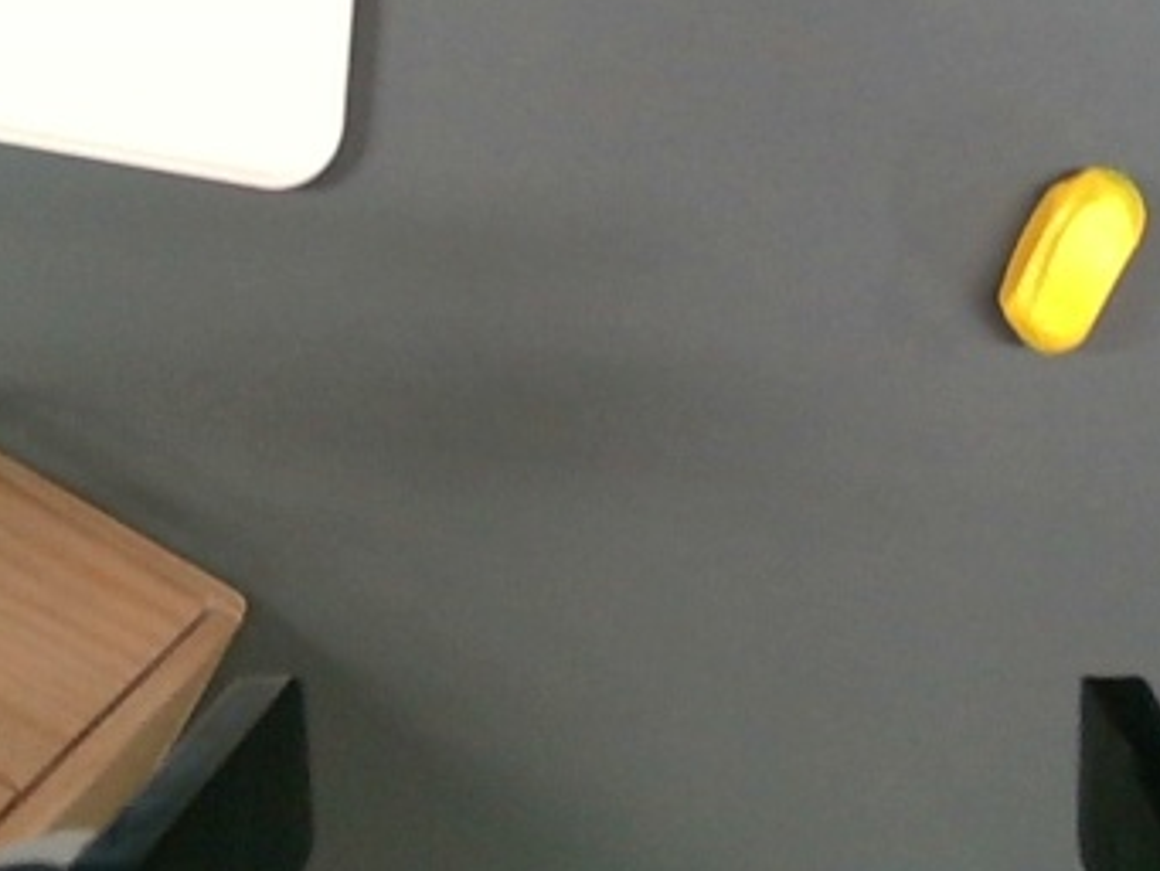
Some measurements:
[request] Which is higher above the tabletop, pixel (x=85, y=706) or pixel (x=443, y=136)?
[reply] pixel (x=85, y=706)
